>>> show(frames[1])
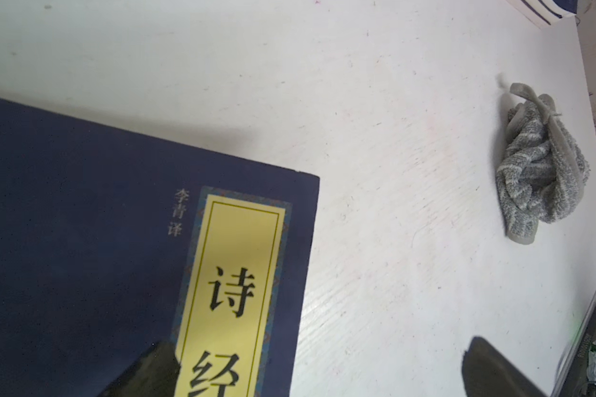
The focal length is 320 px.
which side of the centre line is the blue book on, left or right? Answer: left
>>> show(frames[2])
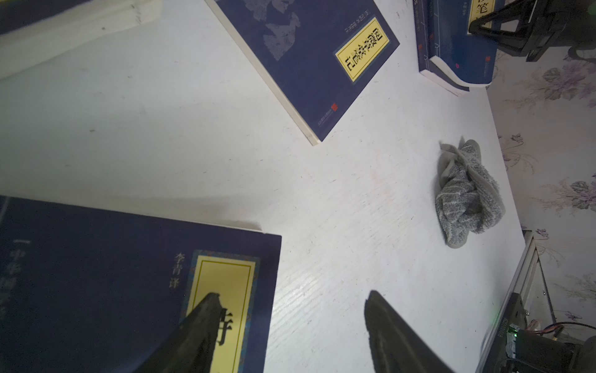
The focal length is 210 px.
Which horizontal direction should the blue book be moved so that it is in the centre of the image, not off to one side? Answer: left
